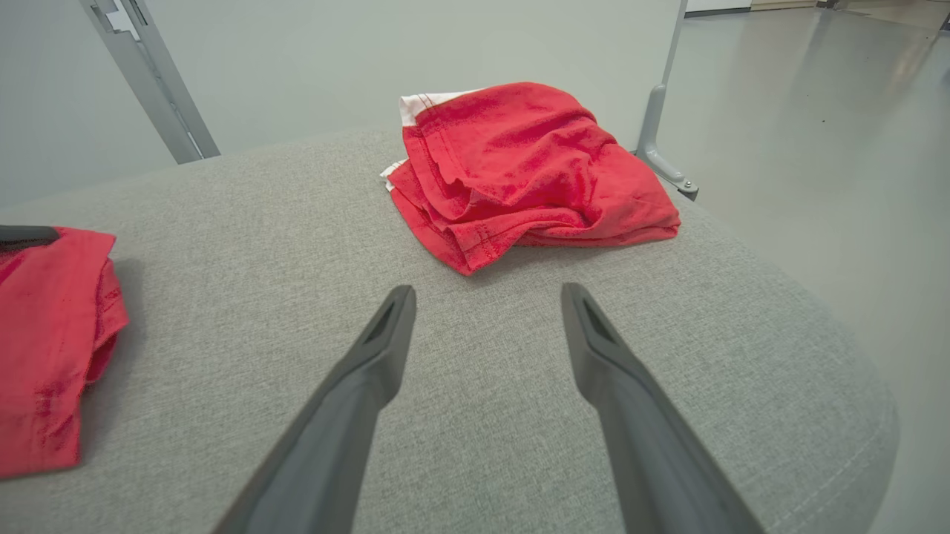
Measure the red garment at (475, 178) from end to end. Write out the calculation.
Real size ≈ 18.2 cm
Endpoints: (392, 194), (626, 151)
Apparent size = √((626 - 392)² + (194 - 151)²) = 238 px
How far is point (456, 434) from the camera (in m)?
0.16
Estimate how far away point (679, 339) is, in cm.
19.2
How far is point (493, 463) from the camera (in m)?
0.15
